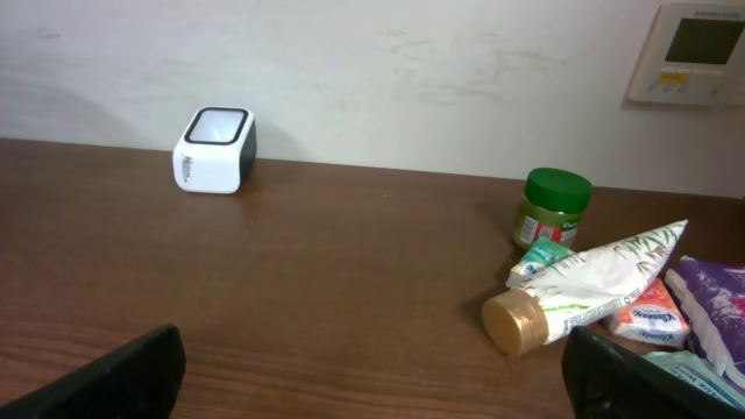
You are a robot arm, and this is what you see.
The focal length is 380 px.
### fingertips—the green-lidded jar located at x=557, y=192 distance? Measure in centimeters. Just the number.
36.1

### Measure the sideways offset of the purple pack located at x=704, y=283 from the jaws. Measure in centimeters.
28.7 right

### To center the gripper on the gold cap located at x=516, y=325, go left or right?
right

